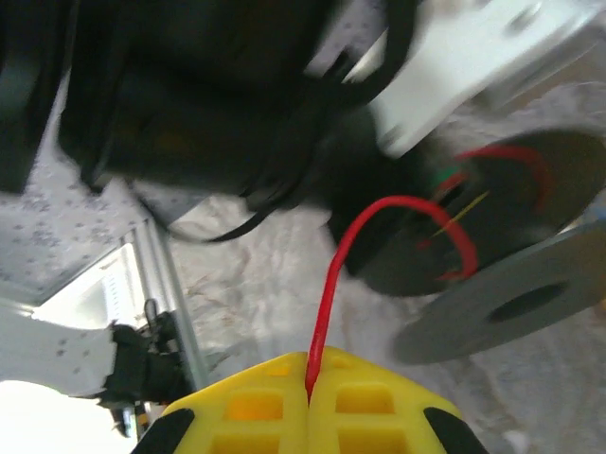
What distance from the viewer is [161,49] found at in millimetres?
88

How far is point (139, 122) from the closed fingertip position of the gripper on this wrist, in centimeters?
8.0

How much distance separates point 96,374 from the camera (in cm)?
38.5

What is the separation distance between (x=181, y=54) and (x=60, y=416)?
0.702 m

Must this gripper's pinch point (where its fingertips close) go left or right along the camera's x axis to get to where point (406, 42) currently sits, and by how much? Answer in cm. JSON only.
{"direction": "right", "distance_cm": 3.0}

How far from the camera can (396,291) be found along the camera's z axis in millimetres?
199

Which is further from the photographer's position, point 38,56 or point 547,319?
point 547,319

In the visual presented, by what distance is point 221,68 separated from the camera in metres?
0.094

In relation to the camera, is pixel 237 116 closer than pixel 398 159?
Yes

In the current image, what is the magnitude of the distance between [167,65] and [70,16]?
0.88 inches

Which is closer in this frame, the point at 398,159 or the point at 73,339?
the point at 398,159

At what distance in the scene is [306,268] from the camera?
52.5cm

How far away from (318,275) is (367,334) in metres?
0.106

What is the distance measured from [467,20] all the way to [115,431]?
0.641m

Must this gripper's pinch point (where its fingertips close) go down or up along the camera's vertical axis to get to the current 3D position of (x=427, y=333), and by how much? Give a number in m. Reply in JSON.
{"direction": "down", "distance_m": 0.034}

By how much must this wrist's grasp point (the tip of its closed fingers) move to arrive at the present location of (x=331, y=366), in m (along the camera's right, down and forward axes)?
(0.005, -0.005, -0.012)

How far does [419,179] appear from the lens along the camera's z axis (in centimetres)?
14.7

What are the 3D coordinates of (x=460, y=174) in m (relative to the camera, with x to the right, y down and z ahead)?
(0.062, -0.021, 0.145)

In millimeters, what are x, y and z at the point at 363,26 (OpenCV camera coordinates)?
(100, -343, 625)

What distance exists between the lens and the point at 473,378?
1.264 feet

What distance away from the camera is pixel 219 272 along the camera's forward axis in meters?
0.584

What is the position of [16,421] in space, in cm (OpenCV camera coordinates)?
(-48.3, 32.6, 61.7)

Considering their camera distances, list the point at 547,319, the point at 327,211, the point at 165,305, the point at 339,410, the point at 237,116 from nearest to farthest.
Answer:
the point at 339,410, the point at 237,116, the point at 327,211, the point at 547,319, the point at 165,305

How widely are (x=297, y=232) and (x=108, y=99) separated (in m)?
0.465

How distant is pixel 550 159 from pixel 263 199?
19.0cm

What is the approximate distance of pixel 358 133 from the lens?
144mm

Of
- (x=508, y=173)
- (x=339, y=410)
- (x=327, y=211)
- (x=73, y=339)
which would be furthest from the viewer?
(x=73, y=339)
